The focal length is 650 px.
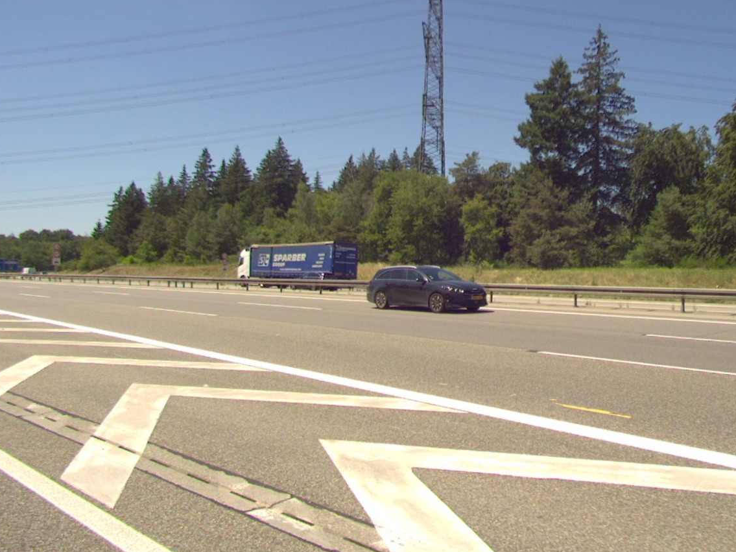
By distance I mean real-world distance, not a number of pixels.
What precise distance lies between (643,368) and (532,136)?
72.3m

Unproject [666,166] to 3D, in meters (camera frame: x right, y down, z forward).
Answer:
(34.92, -12.47, 71.85)

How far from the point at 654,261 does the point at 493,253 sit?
1927cm

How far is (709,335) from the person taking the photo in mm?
13460

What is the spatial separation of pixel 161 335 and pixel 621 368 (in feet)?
39.1

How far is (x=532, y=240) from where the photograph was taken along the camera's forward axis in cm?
7314

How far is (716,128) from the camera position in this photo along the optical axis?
6273 centimetres

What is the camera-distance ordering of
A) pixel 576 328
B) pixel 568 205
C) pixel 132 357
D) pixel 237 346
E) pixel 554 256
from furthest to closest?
1. pixel 568 205
2. pixel 554 256
3. pixel 576 328
4. pixel 237 346
5. pixel 132 357

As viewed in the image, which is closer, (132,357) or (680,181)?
(132,357)

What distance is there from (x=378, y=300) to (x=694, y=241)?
50341 mm

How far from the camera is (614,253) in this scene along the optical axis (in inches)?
2858

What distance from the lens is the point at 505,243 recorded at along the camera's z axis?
250 ft

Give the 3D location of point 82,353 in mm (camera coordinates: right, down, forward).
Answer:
(-5499, 1451, 13490)

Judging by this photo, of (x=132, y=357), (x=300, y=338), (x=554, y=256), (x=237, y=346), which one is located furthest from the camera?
(x=554, y=256)

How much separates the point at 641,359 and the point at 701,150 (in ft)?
237

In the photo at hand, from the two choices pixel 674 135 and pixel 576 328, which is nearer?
pixel 576 328

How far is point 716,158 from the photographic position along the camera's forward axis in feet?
200

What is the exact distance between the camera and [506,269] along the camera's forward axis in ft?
251

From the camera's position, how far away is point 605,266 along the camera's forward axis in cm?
6876

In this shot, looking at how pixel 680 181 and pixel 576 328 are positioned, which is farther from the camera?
pixel 680 181

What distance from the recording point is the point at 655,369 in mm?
9000

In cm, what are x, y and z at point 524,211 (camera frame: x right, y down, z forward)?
(1867, -750, 7498)

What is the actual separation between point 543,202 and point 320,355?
205 feet
